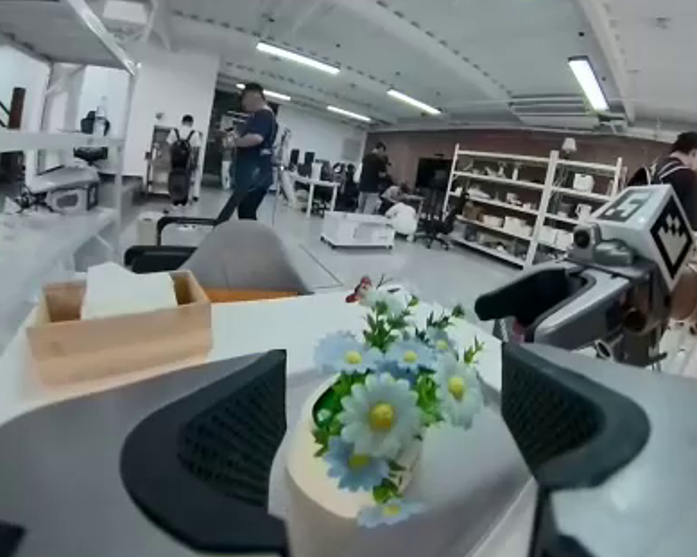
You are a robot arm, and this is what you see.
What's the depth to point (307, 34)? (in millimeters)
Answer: 2833 millimeters.
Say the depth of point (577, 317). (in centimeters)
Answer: 13.9 centimeters.
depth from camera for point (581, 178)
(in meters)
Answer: 2.830 meters.
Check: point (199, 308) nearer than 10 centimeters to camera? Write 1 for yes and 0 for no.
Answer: 0
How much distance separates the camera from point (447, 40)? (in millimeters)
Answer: 2296 millimeters.
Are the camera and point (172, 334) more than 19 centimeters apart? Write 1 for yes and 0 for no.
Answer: 1
